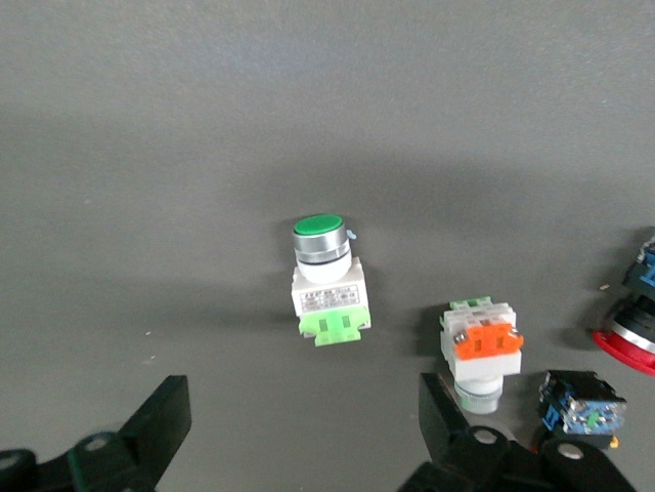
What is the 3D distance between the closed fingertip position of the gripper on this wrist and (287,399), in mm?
100

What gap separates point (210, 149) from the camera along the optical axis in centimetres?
19.3

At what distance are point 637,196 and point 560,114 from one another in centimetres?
6.7

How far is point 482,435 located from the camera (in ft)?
0.343

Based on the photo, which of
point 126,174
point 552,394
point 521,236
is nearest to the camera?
point 126,174

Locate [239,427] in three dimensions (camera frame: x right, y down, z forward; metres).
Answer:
(-0.061, 0.119, 0.265)

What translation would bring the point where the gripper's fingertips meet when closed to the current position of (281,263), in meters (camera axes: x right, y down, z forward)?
(-0.017, -0.055, 0.055)

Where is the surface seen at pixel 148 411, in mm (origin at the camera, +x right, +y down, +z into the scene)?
(-57, 50, 123)

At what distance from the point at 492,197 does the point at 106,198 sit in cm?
20.0

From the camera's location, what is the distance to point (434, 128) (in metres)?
0.194

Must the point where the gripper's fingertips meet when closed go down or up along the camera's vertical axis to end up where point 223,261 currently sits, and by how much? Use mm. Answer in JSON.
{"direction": "up", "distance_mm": 56}

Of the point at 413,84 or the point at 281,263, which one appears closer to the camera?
the point at 413,84

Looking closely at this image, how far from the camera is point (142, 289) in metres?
0.222

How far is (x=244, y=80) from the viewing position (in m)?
0.182

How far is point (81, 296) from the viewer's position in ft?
0.729

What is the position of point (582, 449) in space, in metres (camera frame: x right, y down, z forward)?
(0.061, 0.048, 0.096)

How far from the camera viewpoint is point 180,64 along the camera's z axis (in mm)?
178

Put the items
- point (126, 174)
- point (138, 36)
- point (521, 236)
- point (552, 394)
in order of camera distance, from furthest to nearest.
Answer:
point (552, 394) > point (521, 236) > point (126, 174) > point (138, 36)

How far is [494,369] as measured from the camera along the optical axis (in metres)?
0.215

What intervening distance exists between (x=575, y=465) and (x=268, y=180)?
6.47 inches

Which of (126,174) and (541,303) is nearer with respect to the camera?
(126,174)

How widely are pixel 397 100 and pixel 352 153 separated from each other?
3.2 cm

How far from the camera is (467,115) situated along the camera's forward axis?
19.2 cm

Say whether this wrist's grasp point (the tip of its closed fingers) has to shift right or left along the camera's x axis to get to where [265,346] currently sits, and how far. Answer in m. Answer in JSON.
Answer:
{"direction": "left", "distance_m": 0.029}

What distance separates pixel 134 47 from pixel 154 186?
0.063 metres

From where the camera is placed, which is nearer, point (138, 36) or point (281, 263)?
point (138, 36)

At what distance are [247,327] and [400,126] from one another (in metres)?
0.141
